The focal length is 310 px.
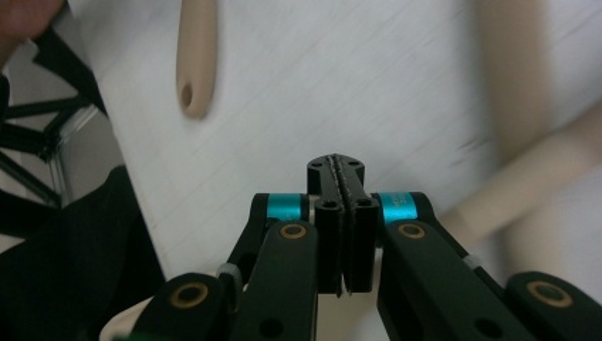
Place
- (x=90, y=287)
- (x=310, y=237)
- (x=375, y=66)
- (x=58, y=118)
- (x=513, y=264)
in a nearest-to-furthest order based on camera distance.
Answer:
1. (x=310, y=237)
2. (x=513, y=264)
3. (x=375, y=66)
4. (x=90, y=287)
5. (x=58, y=118)

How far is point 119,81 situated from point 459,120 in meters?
0.229

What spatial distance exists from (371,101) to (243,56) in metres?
0.085

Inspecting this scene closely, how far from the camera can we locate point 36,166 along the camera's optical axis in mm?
1171

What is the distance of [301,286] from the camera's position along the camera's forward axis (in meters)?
0.056

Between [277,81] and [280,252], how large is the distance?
12.1 cm

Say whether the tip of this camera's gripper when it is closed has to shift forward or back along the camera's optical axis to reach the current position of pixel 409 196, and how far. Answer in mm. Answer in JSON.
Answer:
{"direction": "back", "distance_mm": 27}

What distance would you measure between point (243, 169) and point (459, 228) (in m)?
0.105

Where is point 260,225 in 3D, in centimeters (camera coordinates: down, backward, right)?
(1.5, -8.2, -1.1)

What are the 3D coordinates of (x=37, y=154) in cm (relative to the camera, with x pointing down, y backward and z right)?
(-6.2, -119.4, -102.7)

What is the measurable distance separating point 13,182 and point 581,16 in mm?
1442

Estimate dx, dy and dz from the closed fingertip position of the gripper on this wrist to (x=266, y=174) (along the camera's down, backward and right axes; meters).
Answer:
(-0.004, -0.046, -0.027)

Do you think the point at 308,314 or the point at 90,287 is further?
the point at 90,287

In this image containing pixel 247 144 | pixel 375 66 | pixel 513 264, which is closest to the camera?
pixel 513 264

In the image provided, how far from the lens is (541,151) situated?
0.111 metres

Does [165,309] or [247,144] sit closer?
[165,309]

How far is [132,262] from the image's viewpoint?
0.259m

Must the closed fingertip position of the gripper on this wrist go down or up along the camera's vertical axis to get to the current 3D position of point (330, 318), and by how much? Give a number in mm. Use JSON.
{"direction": "down", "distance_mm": 55}

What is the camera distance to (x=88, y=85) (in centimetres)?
28.4

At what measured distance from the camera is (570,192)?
105 millimetres

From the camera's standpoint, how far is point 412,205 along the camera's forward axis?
82mm

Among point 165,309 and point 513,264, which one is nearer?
point 165,309

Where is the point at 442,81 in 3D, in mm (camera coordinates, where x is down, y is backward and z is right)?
(-37, -130, 60)

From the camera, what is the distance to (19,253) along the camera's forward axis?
0.920 ft

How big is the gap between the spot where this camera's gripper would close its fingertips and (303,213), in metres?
0.029

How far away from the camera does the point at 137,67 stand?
0.223 metres

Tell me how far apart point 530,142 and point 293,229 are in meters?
0.098
